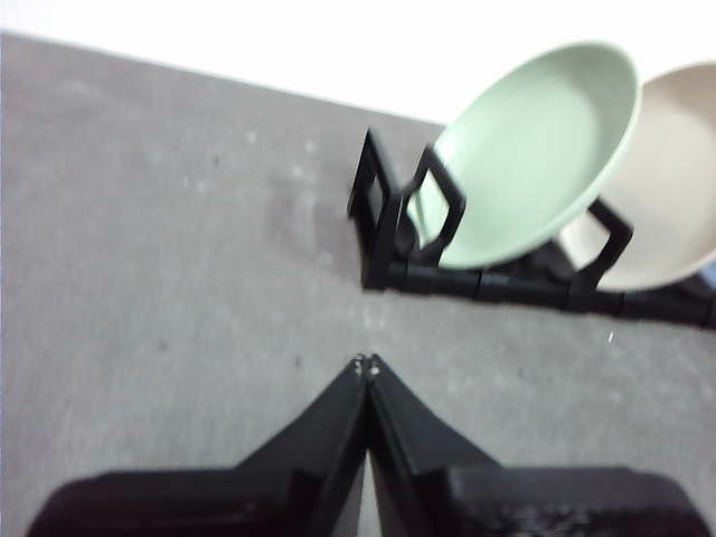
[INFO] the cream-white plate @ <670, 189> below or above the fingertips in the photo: Above
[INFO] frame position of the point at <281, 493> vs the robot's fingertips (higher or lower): Lower
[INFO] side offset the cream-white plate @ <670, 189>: Right 245 mm
